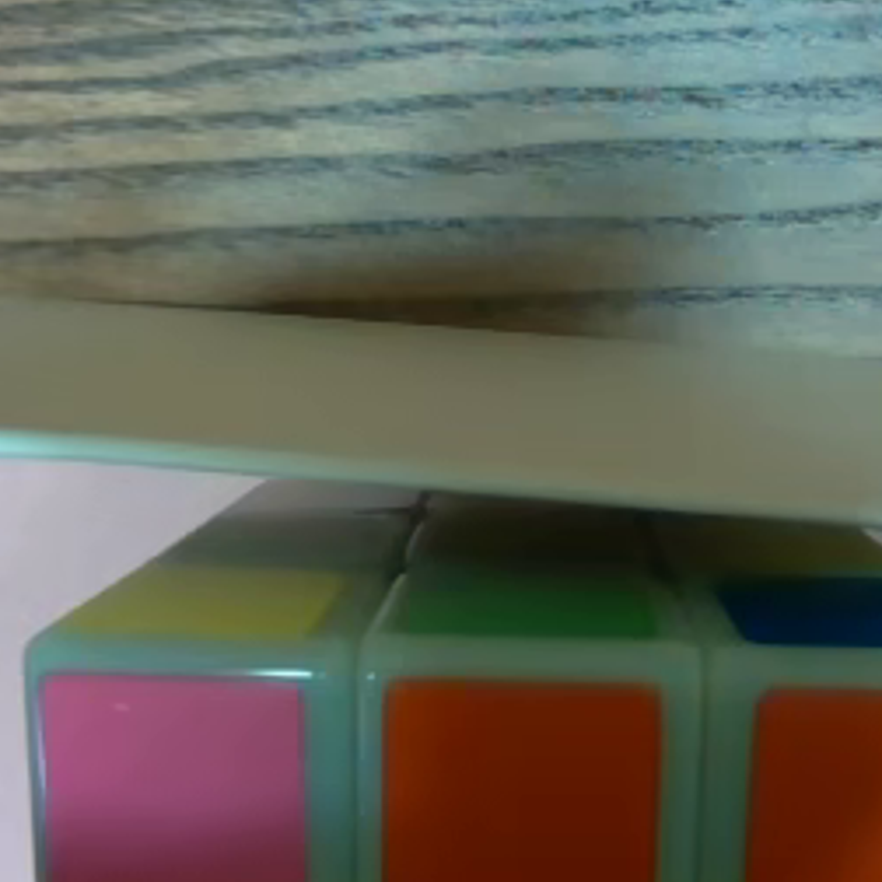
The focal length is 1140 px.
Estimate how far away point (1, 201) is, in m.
0.157
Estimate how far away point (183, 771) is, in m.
0.062
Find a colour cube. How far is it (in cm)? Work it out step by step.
Position in the image: (190, 673)
Opposite edges: (31, 746), (356, 763)
Apparent size = √((356 − 31)² + (763 − 746)²) = 325 px
Real size ≈ 1.8 cm
Distance = focal length × real size / apparent size = 1140 × 1.8 / 325 = 6.3 cm
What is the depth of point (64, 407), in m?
0.076
